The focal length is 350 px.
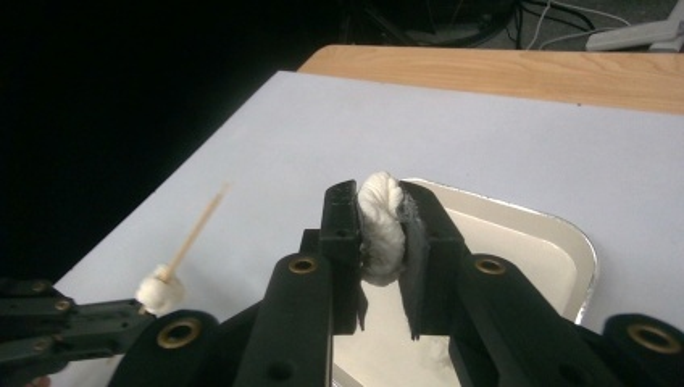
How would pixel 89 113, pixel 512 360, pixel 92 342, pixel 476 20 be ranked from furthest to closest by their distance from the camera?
1. pixel 476 20
2. pixel 89 113
3. pixel 92 342
4. pixel 512 360

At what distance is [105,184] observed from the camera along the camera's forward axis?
0.556 metres

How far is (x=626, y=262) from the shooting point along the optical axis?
0.198 meters

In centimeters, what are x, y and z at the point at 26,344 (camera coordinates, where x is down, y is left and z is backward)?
(7.9, 16.4, -18.2)

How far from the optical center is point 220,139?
47.3cm

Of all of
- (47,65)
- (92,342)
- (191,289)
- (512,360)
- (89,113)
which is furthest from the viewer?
(89,113)

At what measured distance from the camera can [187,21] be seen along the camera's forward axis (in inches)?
26.21

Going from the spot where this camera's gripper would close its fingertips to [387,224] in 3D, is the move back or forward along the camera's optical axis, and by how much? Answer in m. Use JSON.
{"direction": "back", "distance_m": 0.018}

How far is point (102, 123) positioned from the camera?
54.3cm

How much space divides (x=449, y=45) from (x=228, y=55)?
1.087m

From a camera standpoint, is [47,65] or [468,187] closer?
[468,187]

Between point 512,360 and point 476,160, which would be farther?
point 476,160

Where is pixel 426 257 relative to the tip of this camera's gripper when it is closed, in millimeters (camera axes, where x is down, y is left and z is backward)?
(7, -10, 36)

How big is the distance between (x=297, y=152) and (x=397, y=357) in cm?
24.1

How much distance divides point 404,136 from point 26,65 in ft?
1.700

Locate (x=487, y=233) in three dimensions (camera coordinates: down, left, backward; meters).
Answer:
(0.027, -0.100, -0.239)

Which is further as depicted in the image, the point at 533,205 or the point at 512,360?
the point at 533,205

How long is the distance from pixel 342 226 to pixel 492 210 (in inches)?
7.30

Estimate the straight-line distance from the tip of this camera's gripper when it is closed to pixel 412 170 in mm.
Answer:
201

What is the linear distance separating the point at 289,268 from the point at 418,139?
0.276 m

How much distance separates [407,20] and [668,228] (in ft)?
4.923

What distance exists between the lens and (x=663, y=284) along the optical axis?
0.606 feet

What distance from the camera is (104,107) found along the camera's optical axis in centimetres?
54.5

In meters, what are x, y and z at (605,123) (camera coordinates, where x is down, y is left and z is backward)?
(-0.052, -0.197, -0.259)

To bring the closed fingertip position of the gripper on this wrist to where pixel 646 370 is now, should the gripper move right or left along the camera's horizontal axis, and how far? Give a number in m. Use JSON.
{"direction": "right", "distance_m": 0.035}

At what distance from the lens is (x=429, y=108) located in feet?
1.135

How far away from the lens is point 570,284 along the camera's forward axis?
200 mm
